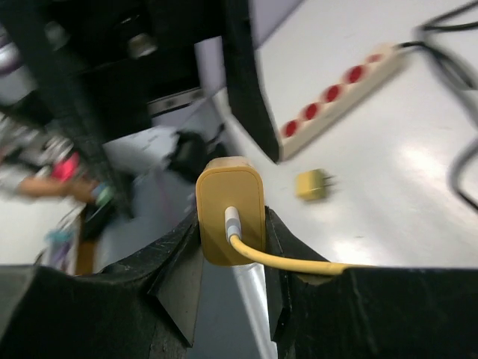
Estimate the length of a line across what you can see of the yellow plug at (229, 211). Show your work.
Actual size: about 2.9 cm
Edges: (198, 214), (264, 208)
Apparent size = sqrt((264 - 198)^2 + (214 - 208)^2) = 66 px
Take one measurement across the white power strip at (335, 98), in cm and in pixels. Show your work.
Actual size: about 5.2 cm
Edges: (327, 88), (346, 111)
Apparent size = sqrt((346 - 327)^2 + (111 - 88)^2) = 30 px
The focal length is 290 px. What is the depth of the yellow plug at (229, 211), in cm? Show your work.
Depth = focal length * actual size / apparent size = 290 * 2.9 / 66 = 12.7 cm
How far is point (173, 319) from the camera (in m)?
0.087
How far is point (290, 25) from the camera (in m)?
0.710
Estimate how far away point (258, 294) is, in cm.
46.9
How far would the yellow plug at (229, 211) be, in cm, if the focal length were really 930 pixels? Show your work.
Depth = focal length * actual size / apparent size = 930 * 2.9 / 66 = 40.9 cm
